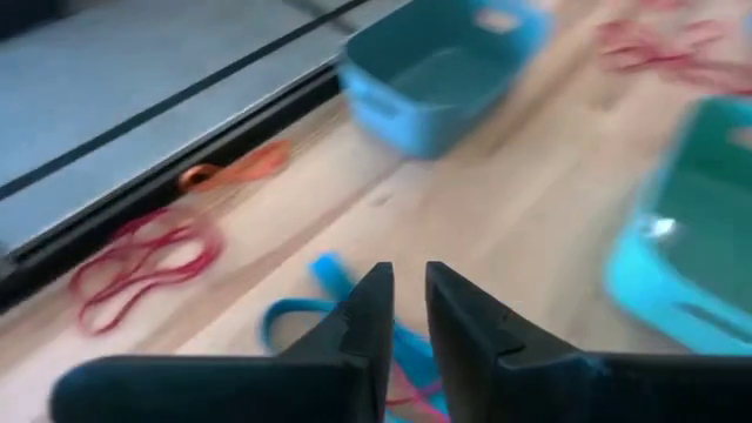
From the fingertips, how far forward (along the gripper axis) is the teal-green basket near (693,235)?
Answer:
Roughly 5.2 in.
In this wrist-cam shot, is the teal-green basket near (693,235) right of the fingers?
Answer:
Yes.
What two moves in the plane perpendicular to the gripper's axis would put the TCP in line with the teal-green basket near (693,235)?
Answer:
7.7 in to the right, 1.6 in down.
